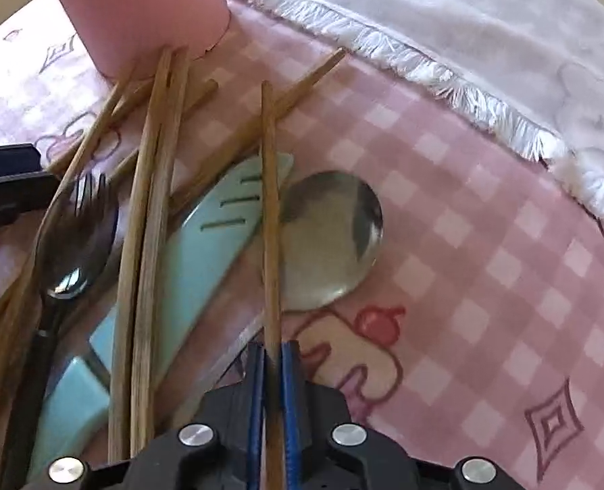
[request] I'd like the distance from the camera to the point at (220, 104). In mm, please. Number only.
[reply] 170
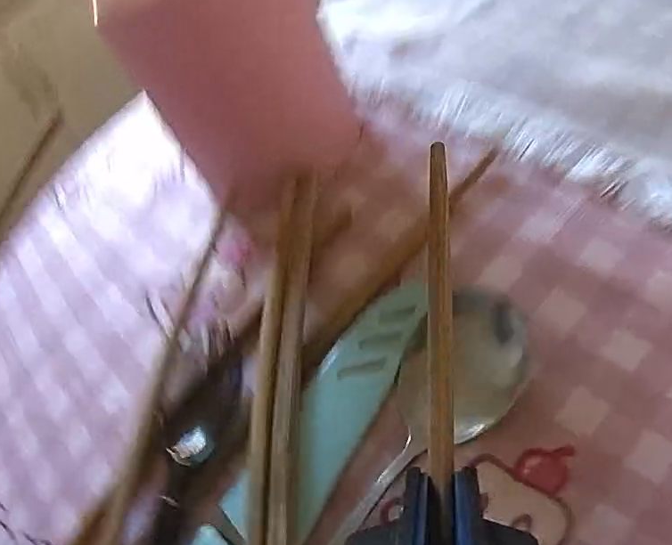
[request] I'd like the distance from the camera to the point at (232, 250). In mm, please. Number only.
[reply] 229
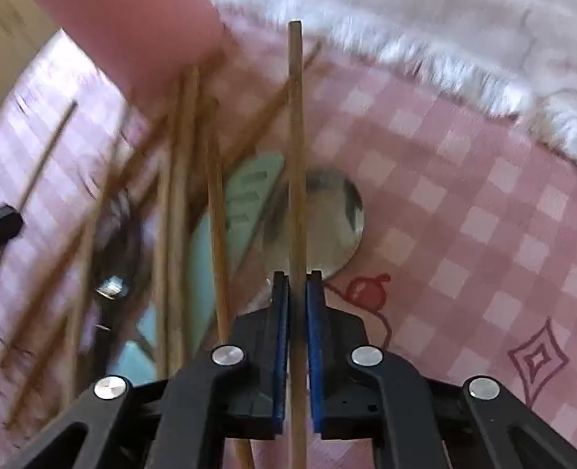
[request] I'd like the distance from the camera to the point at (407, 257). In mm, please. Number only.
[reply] 138
